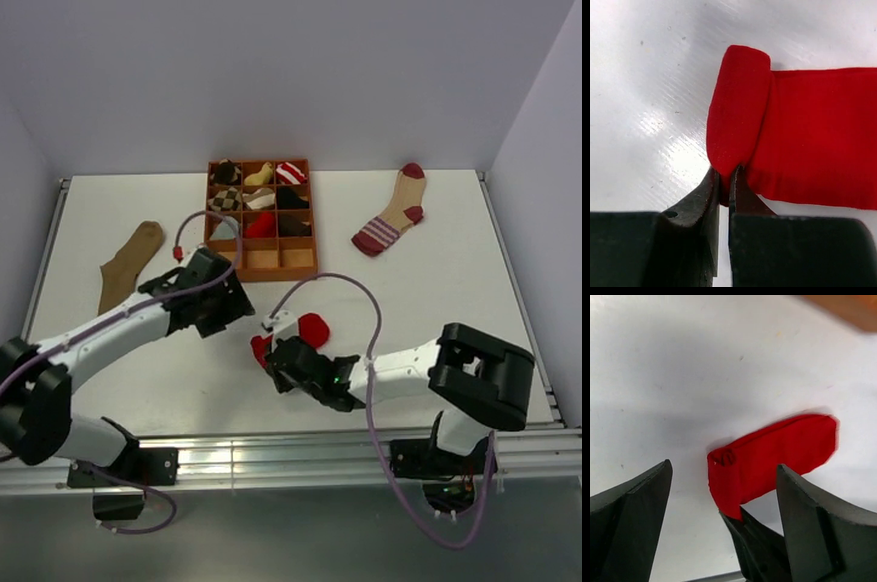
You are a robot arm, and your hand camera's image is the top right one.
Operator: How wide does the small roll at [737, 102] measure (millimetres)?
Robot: 31mm
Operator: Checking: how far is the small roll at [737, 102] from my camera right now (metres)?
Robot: Maybe 0.133m.
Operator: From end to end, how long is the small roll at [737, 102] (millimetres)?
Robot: close to 75mm
